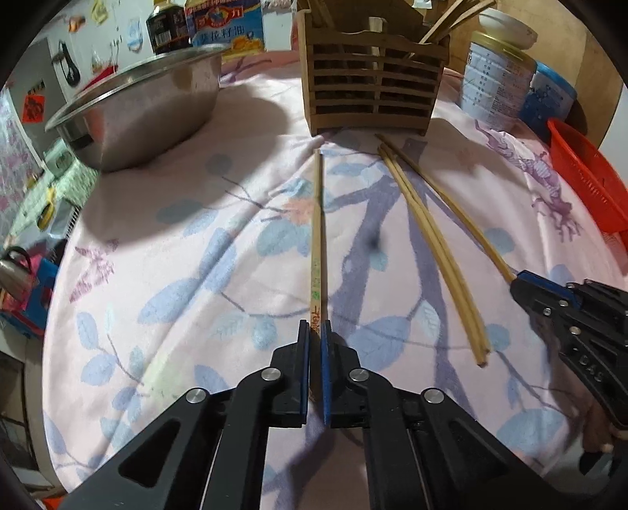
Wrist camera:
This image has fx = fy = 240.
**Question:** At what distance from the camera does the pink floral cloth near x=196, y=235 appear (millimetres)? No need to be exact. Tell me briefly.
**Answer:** Looks like 164 mm.

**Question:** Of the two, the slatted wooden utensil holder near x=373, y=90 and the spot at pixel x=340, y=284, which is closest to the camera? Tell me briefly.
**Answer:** The spot at pixel x=340, y=284 is in front.

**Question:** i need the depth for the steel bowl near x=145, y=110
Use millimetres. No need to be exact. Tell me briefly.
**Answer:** About 154 mm from the camera.

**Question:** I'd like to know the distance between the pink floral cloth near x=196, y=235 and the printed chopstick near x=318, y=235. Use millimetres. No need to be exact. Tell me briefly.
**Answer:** Roughly 91 mm.

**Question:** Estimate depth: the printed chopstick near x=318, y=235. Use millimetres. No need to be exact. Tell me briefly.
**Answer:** Its depth is about 162 mm.

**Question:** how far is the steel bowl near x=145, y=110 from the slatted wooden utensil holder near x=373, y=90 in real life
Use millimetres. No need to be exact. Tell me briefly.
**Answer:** Roughly 226 mm in a straight line.

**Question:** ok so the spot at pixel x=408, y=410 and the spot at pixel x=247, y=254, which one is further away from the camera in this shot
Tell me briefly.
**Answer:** The farther one is the spot at pixel x=247, y=254.

